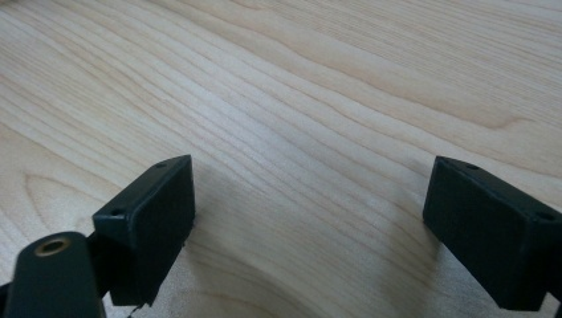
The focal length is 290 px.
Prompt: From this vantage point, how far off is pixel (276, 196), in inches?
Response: 4.2 inches

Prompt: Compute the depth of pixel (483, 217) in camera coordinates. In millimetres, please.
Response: 68 millimetres

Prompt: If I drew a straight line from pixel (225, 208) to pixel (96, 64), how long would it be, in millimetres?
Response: 100 millimetres

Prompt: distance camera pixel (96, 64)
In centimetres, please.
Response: 13.9 centimetres

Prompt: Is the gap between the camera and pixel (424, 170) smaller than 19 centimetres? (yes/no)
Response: yes

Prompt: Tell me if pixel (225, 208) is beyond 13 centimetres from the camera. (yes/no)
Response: no

